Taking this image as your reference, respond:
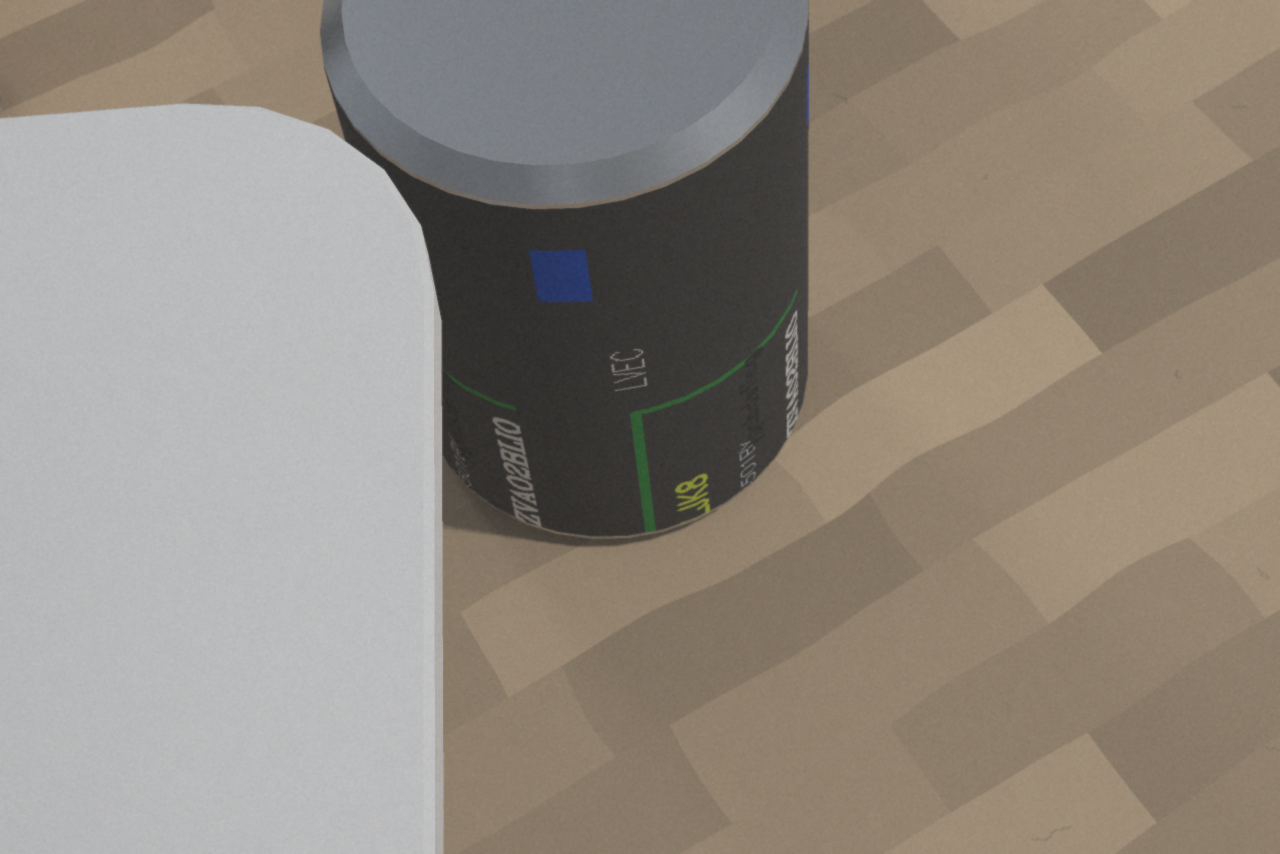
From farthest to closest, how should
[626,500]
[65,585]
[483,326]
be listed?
1. [626,500]
2. [483,326]
3. [65,585]

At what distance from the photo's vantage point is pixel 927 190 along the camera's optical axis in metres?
0.439

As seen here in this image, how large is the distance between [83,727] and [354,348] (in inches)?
2.02

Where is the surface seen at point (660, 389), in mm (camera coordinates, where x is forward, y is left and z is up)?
(358, -3, 6)

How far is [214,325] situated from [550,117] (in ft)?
0.273

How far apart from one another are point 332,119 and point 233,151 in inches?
7.96

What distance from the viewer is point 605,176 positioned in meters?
0.311

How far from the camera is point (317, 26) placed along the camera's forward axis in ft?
1.549

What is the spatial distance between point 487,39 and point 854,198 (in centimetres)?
13.4

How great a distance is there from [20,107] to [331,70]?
165 millimetres

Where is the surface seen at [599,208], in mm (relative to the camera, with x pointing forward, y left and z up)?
(313, 6, 31)

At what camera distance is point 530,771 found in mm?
381

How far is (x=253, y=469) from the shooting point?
237mm

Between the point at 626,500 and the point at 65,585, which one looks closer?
the point at 65,585

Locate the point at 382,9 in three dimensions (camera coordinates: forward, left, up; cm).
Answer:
(32.7, 3.8, 6.2)

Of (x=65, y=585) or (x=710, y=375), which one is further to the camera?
(x=710, y=375)

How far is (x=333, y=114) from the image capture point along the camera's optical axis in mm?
459

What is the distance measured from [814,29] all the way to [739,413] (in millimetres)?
119

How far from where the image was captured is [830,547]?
0.400 m

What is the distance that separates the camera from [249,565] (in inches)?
9.09

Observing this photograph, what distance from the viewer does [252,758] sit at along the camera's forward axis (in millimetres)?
220

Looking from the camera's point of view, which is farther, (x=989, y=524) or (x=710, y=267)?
(x=989, y=524)

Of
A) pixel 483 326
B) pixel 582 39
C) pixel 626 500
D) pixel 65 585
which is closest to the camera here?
pixel 65 585
